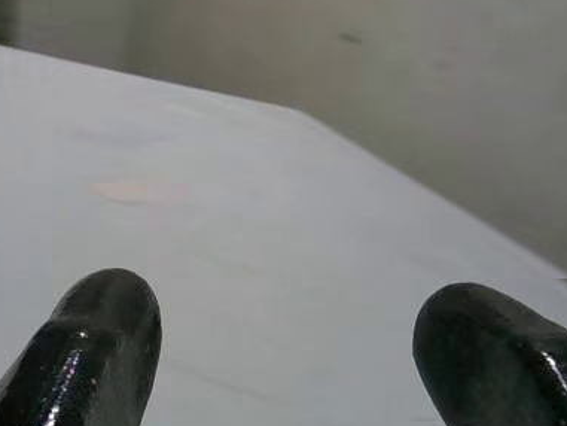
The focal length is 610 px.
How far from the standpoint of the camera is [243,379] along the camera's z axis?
241 mm

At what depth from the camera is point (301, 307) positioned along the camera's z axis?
31.9 centimetres

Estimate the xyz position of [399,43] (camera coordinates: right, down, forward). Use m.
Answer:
(0.169, -0.249, 0.921)

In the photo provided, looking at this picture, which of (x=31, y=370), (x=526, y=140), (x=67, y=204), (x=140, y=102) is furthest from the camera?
(x=526, y=140)

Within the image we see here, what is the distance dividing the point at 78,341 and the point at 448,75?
0.88 metres

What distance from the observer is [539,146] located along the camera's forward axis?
855 mm

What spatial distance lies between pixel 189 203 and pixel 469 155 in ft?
1.87

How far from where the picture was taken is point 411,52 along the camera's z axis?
2.983 feet

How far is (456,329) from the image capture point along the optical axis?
0.09 meters

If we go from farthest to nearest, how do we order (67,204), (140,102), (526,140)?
1. (526,140)
2. (140,102)
3. (67,204)

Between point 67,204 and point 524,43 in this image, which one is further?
point 524,43

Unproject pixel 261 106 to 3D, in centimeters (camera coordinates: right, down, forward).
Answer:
(-3.2, -14.2, 82.3)

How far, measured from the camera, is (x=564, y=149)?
855mm

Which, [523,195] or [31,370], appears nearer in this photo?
[31,370]

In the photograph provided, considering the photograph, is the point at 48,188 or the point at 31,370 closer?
the point at 31,370

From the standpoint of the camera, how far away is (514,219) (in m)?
0.86

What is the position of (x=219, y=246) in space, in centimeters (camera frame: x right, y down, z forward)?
(-3.9, 2.0, 35.5)

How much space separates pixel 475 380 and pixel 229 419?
0.482 feet

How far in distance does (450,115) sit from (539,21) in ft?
0.55

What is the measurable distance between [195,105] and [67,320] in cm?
67.7

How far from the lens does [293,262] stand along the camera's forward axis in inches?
14.61

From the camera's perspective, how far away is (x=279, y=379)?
24.9cm

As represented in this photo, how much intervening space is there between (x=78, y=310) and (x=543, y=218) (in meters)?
0.87
